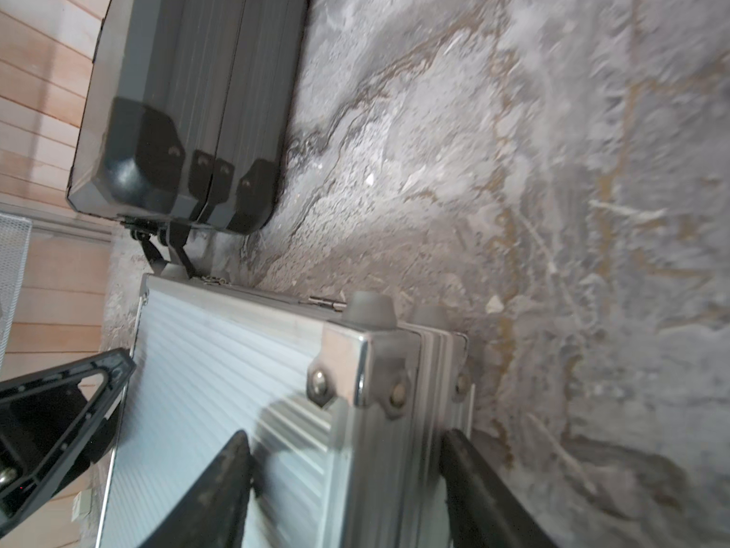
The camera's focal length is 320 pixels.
closer one? the surface at (371, 277) / the surface at (287, 509)
Tell me briefly.
Answer:
Looks like the surface at (287, 509).
Based on this photo, what's the distance between the surface at (230, 440) and the surface at (290, 149)? Tell me briefly.
Answer:
Estimated: 19.8 cm.
At what distance from the camera does the surface at (230, 440) appear? Tell me briefly.
Answer:
Roughly 8.4 cm.
Of the two, the surface at (286, 396) and the surface at (290, 149), which one is farther back? Answer in a sentence.
Answer:
The surface at (290, 149) is farther.
Is it the case that the surface at (588, 460) lies farther from the camera than the surface at (117, 74)? Reply YES or NO.
Answer:
NO.
Calculate the distance from the surface at (371, 277) to the surface at (286, 396). Tell me briefly.
Answer:
Best guess: 7.9 cm.
Not the pixel distance, the real one: how far is the surface at (287, 509) from the surface at (588, 460)? Tell me briefly.
Answer:
~8.7 cm
